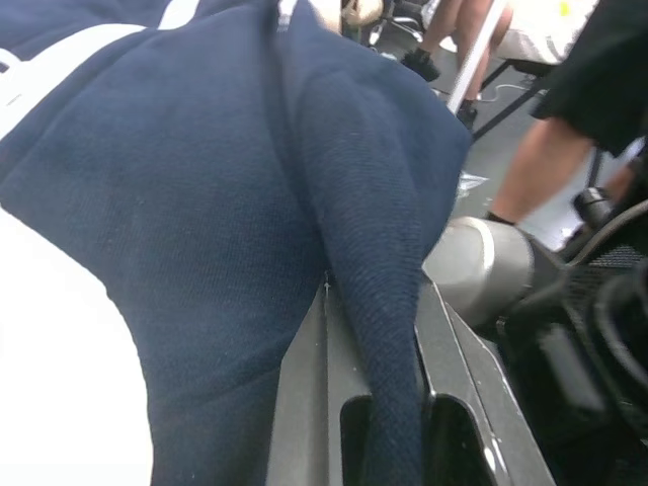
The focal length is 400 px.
Pixel (104, 251) and pixel (479, 350): distance?
[1] 34.6 centimetres
[2] 9.4 centimetres
[3] 4.9 centimetres
[4] 18.0 centimetres
2
how much further back is pixel (456, 274) compared to pixel (208, 108)
[1] 61.6 centimetres
[2] 10.9 centimetres
[3] 19.4 centimetres
[4] 34.6 centimetres
3
What is the range offset of pixel (472, 275) behind pixel (479, 350)?
[1] 8.2 centimetres
[2] 14.1 centimetres
[3] 24.1 centimetres
[4] 4.8 centimetres
3
How much is the distance from pixel (201, 441) to pixel (195, 378)?
1.3 centimetres.
the camera and pixel (104, 251) less than 20 centimetres apart?
[1] Yes
[2] No
1
